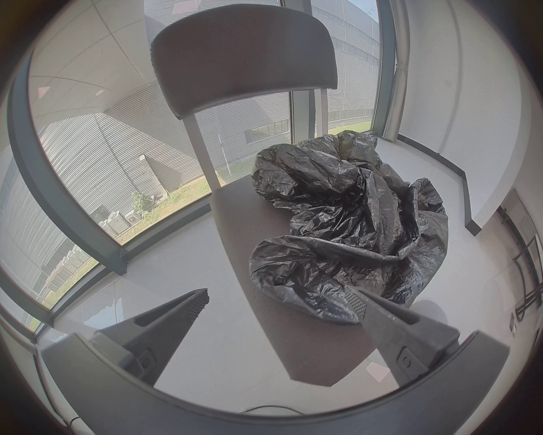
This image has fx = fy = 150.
Quick one: depth of the surface at <179, 124> in millimetres? Just the number.

570

What is the distance between the camera and the surface at <312, 333> in millimetres? Just the number.

124

Give me the direct distance from the surface at <173, 241> to the surface at <299, 240>. Give it in millimetres. Just the number.

838

What distance separates the surface at <371, 196> from the camera in millimetres? Just the number.

155

Estimate the true distance between the surface at <276, 275> and the surface at <289, 86>. Give it in millimetres. Just the number.

339

From this vantage point, how far off is the surface at <289, 86> in millimetres? Just the number.

233

Who is nearer to the camera, the surface at <173, 241> or the surface at <276, 275>?

surface at <276, 275>

What's the range from the camera to the surface at <299, 240> in millimetres? Just the number.

146

